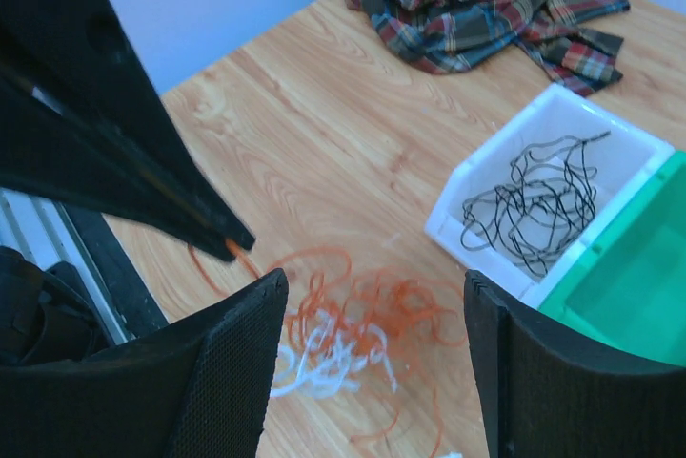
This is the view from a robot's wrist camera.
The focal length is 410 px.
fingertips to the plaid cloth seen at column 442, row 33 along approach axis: 431mm
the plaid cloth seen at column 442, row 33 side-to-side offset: Right 67mm
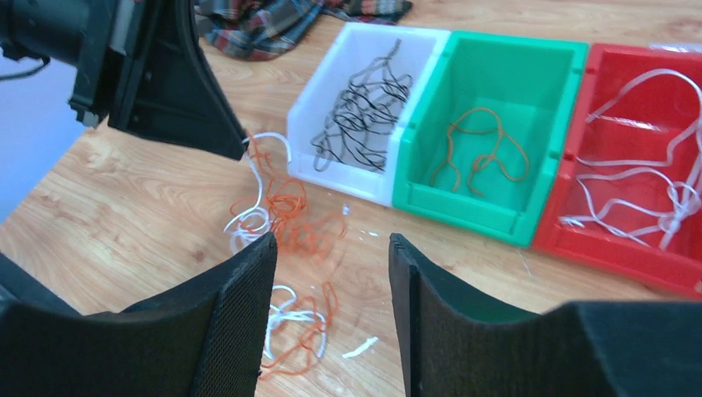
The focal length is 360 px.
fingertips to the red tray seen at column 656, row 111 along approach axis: 184mm
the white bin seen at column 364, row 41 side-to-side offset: Right 24mm
